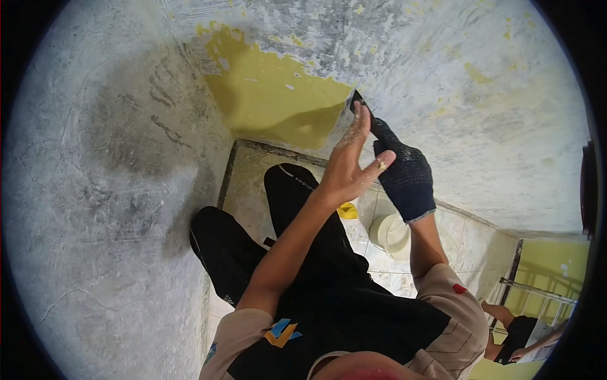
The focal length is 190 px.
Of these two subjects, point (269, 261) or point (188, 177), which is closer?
point (269, 261)

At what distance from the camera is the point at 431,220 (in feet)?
0.880

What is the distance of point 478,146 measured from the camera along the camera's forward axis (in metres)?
0.283

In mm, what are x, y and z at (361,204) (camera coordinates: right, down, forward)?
(288, 66, 865)

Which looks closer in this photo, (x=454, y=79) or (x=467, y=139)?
(x=454, y=79)

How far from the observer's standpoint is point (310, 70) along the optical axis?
275 millimetres

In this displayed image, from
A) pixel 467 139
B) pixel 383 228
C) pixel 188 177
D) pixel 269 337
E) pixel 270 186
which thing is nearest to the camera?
pixel 269 337

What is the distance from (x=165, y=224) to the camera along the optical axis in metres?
0.341

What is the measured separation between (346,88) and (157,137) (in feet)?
1.116

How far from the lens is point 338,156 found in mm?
311

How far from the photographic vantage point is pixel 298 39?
0.211m

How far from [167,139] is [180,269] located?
363 millimetres

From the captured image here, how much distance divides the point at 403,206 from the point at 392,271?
0.796 m

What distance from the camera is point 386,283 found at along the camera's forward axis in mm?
851

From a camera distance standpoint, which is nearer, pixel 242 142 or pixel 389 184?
pixel 389 184

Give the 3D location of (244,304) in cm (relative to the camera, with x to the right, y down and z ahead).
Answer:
(-10.7, 22.1, 32.1)

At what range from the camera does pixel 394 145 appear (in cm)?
26.6

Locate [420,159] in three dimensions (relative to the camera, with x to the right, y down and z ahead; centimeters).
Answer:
(18.4, -4.7, 25.2)

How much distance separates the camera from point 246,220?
812mm

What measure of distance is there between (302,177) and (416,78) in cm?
38.5

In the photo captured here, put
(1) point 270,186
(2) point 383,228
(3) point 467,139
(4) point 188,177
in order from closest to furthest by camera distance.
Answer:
(3) point 467,139
(4) point 188,177
(1) point 270,186
(2) point 383,228

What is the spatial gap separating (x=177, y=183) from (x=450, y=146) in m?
0.637

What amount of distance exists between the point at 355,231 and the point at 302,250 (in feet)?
1.840
